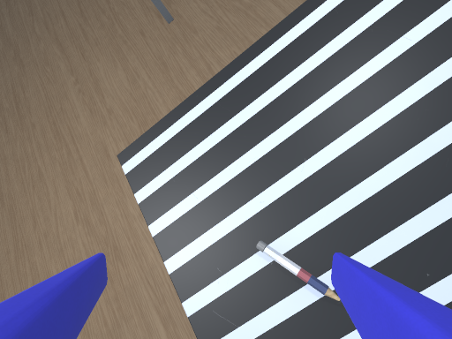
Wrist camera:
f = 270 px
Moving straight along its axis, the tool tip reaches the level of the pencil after 6.0 inches.
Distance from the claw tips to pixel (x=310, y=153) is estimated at 9.7 inches.
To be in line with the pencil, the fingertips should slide 3.3 inches to the right.
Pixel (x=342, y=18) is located 15.1 inches from the end effector's fingertips.
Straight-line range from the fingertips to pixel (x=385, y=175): 10.0 inches.
